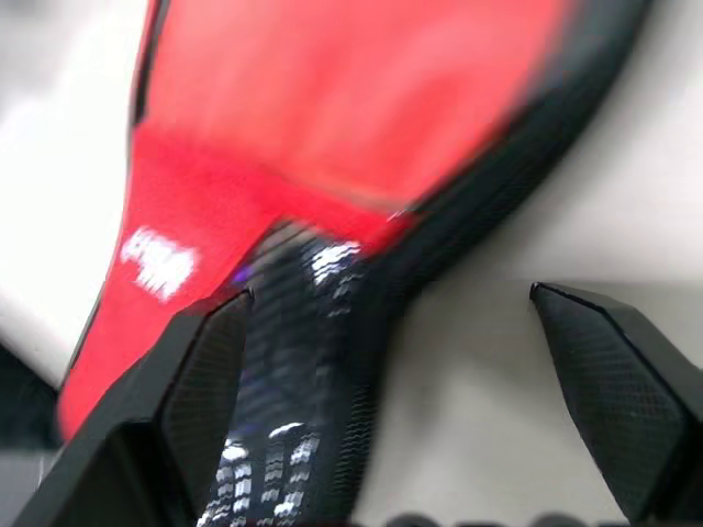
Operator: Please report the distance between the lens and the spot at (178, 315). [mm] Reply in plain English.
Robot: About 78 mm.
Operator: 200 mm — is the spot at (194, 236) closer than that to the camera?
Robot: Yes
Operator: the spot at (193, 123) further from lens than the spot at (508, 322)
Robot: Yes
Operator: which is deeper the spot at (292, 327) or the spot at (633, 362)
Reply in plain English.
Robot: The spot at (292, 327).
